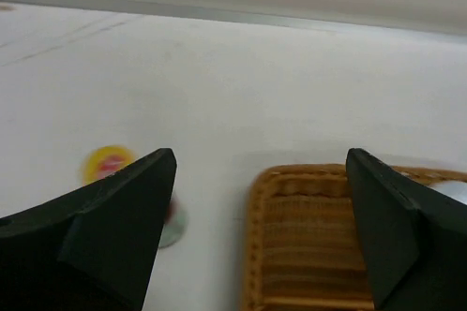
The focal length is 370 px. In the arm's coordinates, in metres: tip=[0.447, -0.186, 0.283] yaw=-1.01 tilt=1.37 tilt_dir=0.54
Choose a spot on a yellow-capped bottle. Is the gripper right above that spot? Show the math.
Yellow-capped bottle: pixel (108, 164)
Going straight down, the gripper lands at: (236, 250)
Error right in the picture ~ -0.086 m
Error up in the picture ~ 0.023 m
Picture right, in the arm's axes = (cos(yaw), sin(yaw)) = (cos(-1.01), sin(-1.01)) = (0.532, -0.847)
Picture up, in the arm's axes = (-sin(yaw), cos(yaw)) = (0.847, 0.532)
Move = error right * picture right + error up * picture up = -0.086 * (0.532, -0.847) + 0.023 * (0.847, 0.532) = (-0.026, 0.085) m
Goal = tip + move = (0.447, -0.186) + (-0.026, 0.085) = (0.421, -0.101) m
Length of the move = sqrt((-0.026)**2 + 0.085**2) = 0.089 m
Lined up (within 0.02 m)? 0.089 >= 0.02, so no
